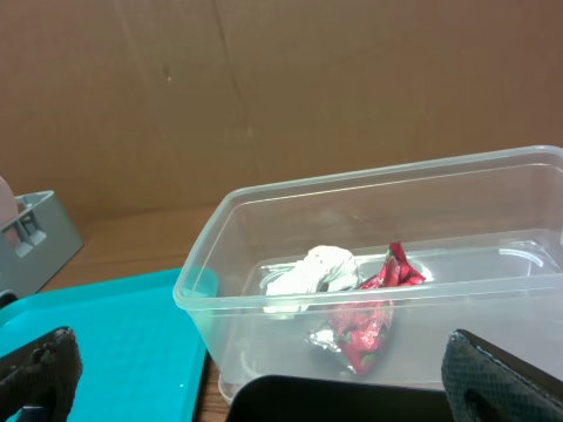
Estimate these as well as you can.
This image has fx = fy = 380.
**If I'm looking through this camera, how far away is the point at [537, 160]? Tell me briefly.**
Looks like 35.9 centimetres.

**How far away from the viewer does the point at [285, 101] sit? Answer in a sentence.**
It's 57.7 centimetres away.

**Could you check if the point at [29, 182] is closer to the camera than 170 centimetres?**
Yes

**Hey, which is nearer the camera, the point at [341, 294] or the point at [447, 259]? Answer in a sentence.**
I'd say the point at [341, 294].

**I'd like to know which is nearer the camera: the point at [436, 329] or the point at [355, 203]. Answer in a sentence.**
The point at [436, 329] is the nearer one.

